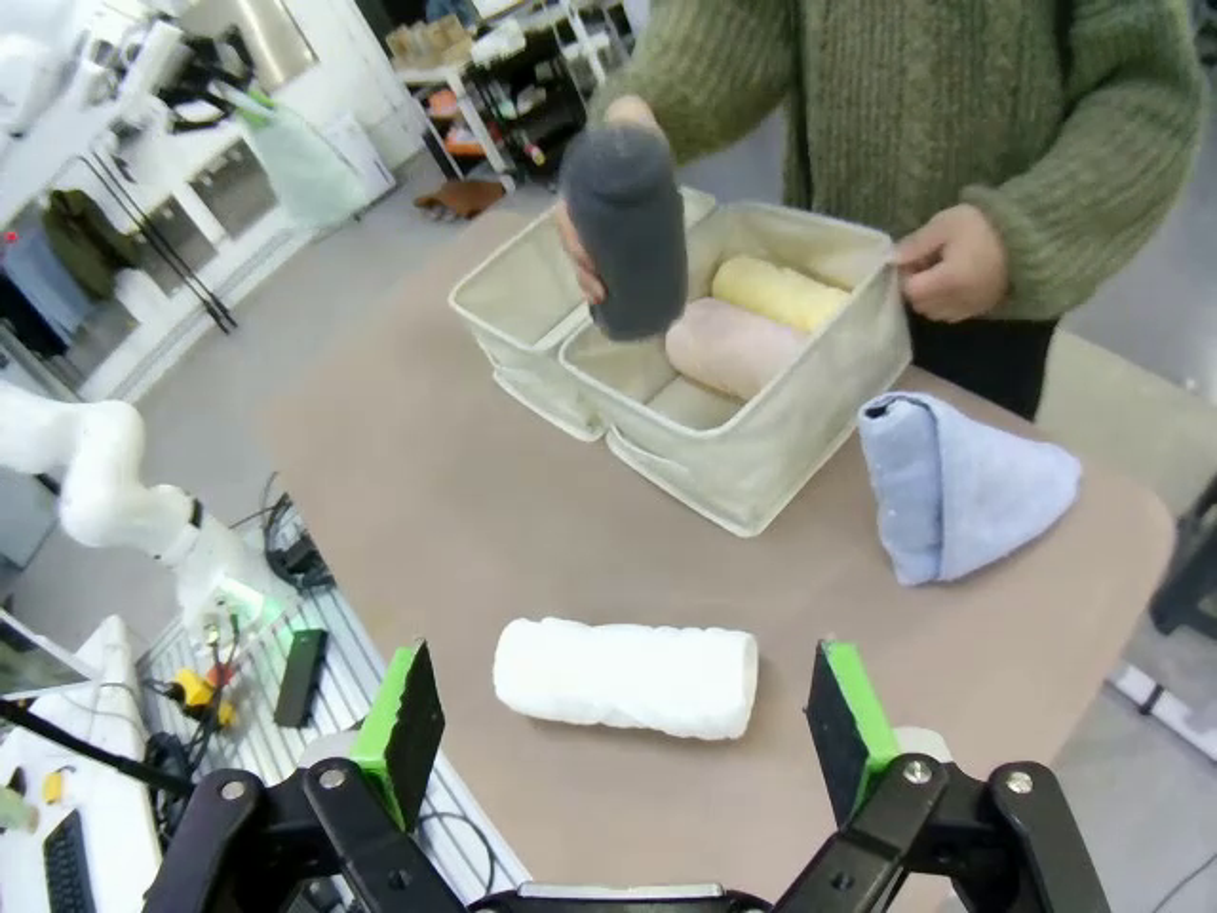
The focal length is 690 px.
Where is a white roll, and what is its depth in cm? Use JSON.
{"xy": [681, 683], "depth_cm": 47.5}
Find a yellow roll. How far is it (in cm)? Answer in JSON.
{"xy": [750, 284], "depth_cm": 69.6}
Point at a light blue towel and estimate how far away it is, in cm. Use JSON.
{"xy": [965, 489], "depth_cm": 44.5}
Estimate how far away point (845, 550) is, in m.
0.574
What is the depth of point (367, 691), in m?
0.851
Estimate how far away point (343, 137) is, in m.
3.580
